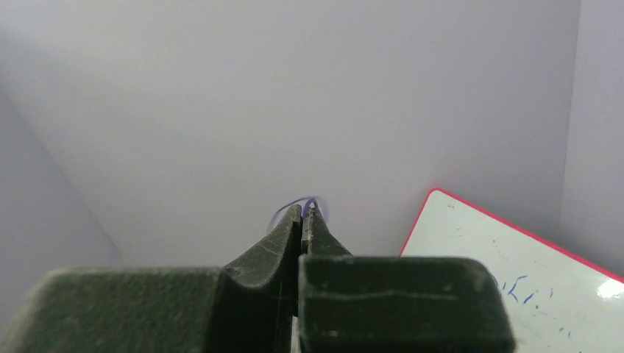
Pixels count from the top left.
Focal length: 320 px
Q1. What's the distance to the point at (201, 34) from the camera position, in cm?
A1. 61.7cm.

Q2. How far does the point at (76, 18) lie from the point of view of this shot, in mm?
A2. 646mm.

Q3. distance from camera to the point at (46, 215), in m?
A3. 0.811m.

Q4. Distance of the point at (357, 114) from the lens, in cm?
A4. 64.5cm.

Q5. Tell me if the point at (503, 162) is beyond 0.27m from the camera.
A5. Yes.

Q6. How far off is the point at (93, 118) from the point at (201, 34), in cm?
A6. 37.0cm.

